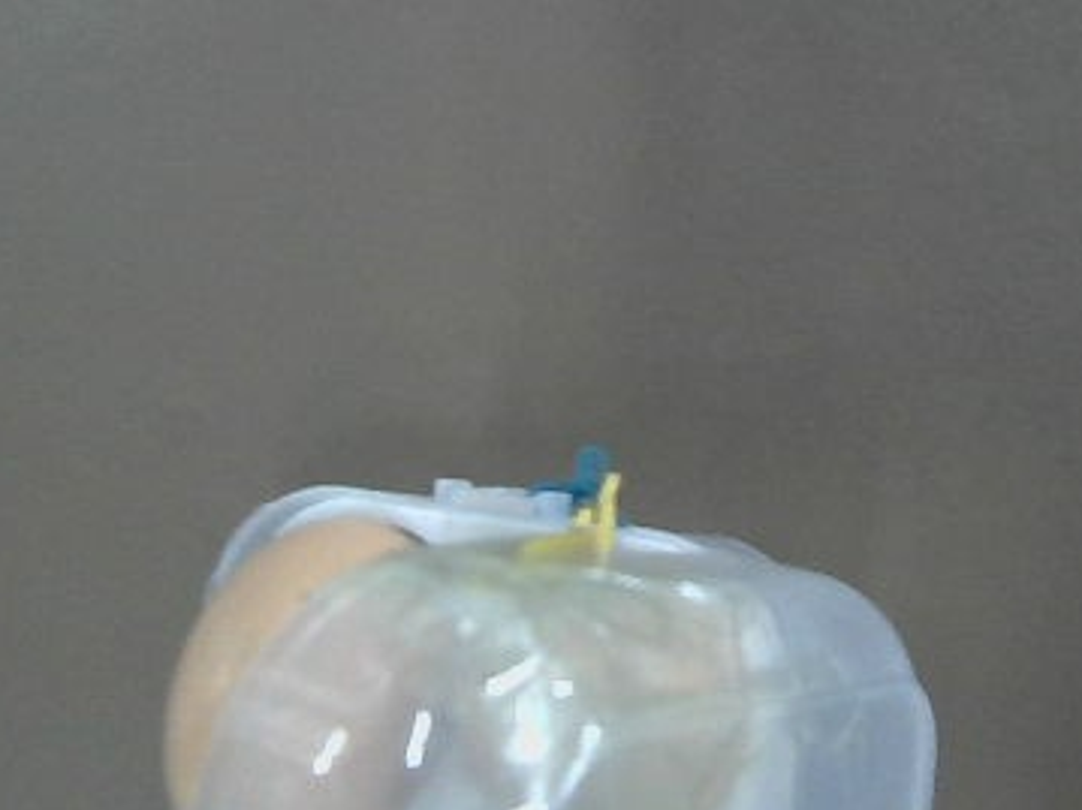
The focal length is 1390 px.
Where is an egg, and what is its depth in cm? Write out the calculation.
Position in the image: (281, 573)
Endpoints: (166, 748), (357, 519)
Size in pixels = √((357 - 166)² + (748 - 519)²) = 298 px
Real size ≈ 4.9 cm
Depth = focal length × real size / size in pixels = 1390 × 4.9 / 298 = 22.9 cm
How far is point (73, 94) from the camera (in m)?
0.316
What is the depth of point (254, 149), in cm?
29.9
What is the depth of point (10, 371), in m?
0.312
